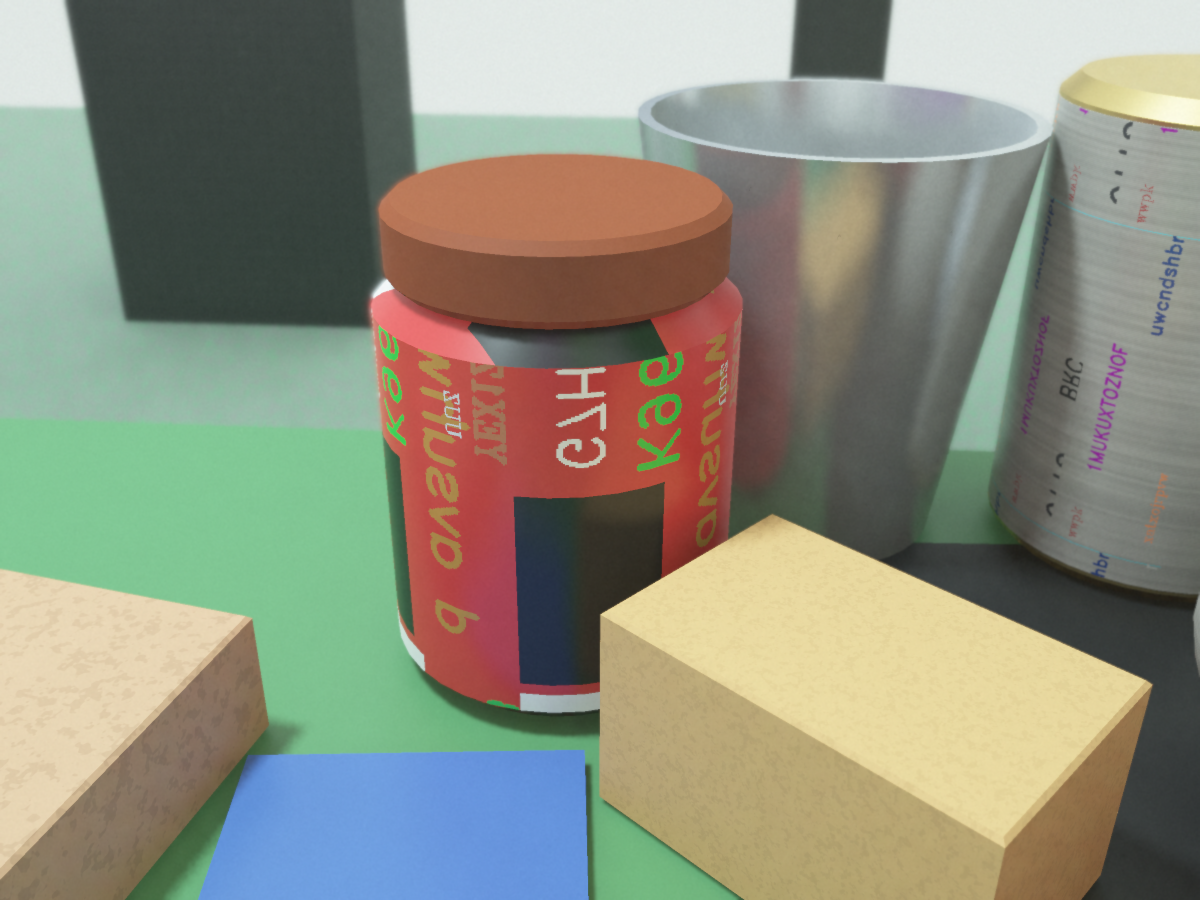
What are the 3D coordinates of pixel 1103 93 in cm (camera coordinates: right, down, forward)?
(10.3, -7.3, 24.0)

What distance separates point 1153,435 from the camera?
0.819ft

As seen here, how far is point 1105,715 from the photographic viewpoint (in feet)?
0.558

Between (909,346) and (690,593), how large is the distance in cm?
8.5

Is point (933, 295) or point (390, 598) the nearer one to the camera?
point (933, 295)

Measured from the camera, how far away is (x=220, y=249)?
2463 millimetres

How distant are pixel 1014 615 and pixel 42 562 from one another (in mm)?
227

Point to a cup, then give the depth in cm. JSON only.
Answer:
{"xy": [854, 282], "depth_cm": 23.8}

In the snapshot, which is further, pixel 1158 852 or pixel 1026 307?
pixel 1026 307

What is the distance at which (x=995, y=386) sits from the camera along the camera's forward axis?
7.447 ft

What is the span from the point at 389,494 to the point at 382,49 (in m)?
2.418

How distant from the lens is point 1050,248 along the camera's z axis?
0.852 feet

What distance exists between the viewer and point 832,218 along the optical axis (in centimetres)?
23.0

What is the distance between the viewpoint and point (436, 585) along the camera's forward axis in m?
0.221

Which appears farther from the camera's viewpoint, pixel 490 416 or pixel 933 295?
pixel 933 295

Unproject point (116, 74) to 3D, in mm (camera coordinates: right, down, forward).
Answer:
(-950, -738, 2312)

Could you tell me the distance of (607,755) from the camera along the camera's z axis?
0.674 feet

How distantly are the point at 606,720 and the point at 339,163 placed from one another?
2.309m
